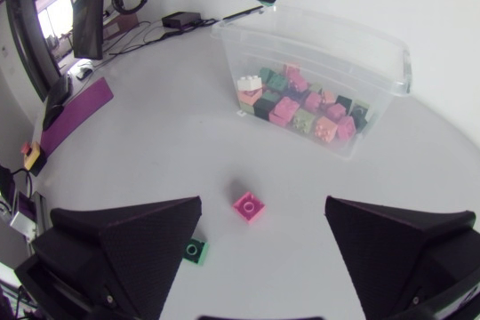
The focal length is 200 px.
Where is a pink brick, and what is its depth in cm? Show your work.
Position in the image: (249, 207)
Endpoints: (241, 215), (257, 199)
Size in pixels = sqrt((257 - 241)^2 + (215 - 199)^2) = 23 px
Real size ≈ 2.9 cm
Depth = focal length * real size / size in pixels = 200 * 2.9 / 23 = 25.2 cm
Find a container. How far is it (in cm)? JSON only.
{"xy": [302, 48], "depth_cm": 20.4}
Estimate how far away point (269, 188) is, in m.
0.293
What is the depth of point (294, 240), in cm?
24.5
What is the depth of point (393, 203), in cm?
26.9
